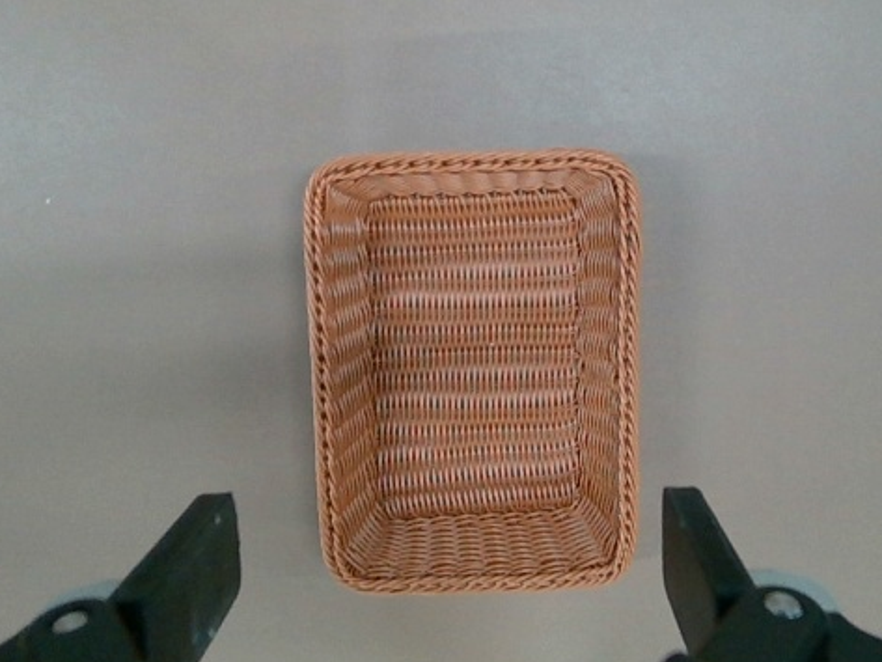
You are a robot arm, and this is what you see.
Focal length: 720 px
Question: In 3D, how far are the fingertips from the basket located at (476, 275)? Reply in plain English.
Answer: Distance is 41.6 centimetres.

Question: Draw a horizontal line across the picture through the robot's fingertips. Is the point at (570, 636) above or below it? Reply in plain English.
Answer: In the picture, the point at (570, 636) is below the robot's fingertips.

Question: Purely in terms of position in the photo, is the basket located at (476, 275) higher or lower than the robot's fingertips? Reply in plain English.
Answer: In the photo, the basket located at (476, 275) appears higher than the robot's fingertips.

